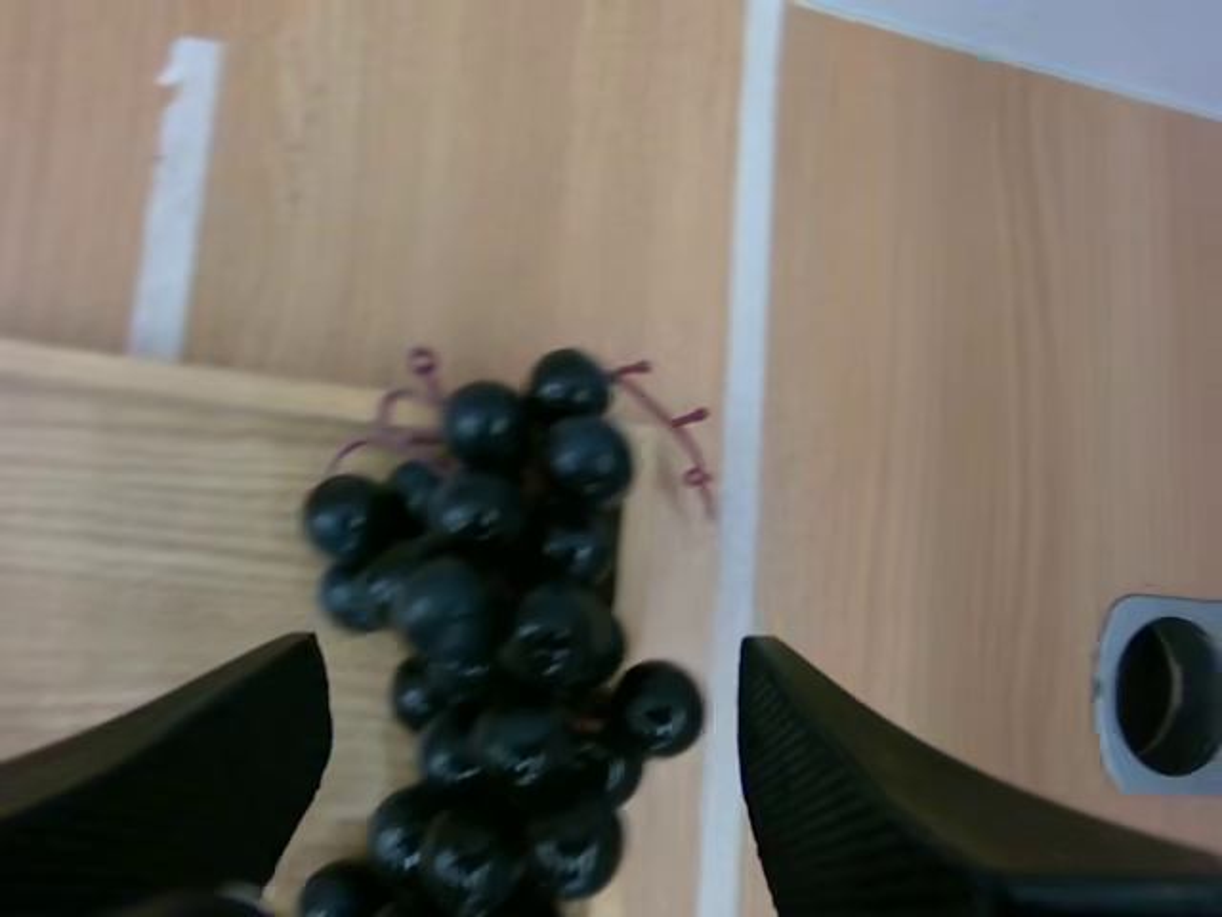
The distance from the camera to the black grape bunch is 6 inches.
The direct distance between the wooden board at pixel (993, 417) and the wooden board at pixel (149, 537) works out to 10 inches.
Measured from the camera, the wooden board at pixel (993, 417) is 10 inches away.
